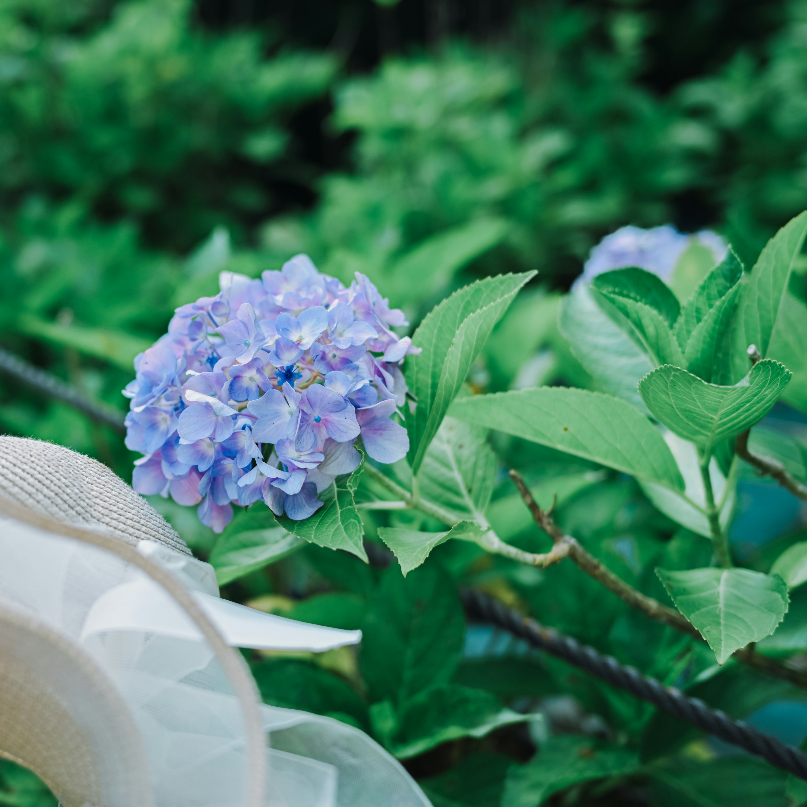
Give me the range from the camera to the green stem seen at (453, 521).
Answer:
Roughly 0.518 metres
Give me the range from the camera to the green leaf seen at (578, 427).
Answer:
Roughly 0.512 metres
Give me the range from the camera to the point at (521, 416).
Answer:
Roughly 0.513 metres
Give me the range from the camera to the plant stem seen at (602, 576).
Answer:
Roughly 0.523 metres
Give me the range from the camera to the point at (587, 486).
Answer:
Roughly 0.696 metres
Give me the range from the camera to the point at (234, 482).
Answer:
Roughly 0.462 metres
